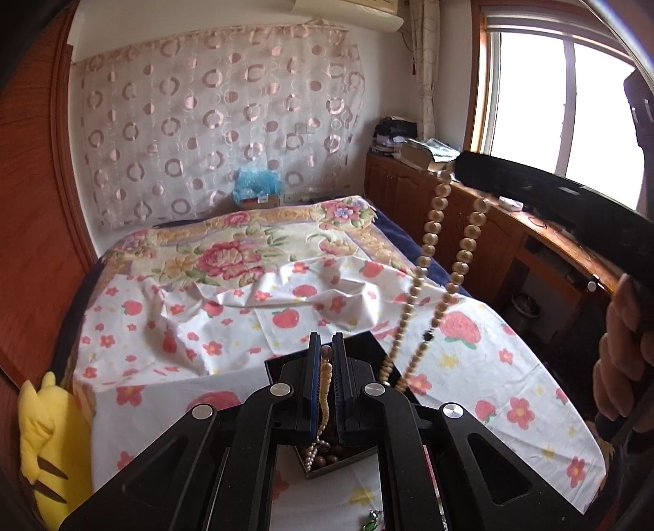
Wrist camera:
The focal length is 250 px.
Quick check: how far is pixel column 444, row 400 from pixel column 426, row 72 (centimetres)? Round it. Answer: roughly 218 cm
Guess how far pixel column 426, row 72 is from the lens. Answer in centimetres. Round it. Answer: 137 cm or so.
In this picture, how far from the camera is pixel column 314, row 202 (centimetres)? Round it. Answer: Somewhere near 191 cm.
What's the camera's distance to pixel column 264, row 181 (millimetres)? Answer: It's roughly 1783 mm from the lens.
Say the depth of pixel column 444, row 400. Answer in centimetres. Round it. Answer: I'd estimate 27 cm.
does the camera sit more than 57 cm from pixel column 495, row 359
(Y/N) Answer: N
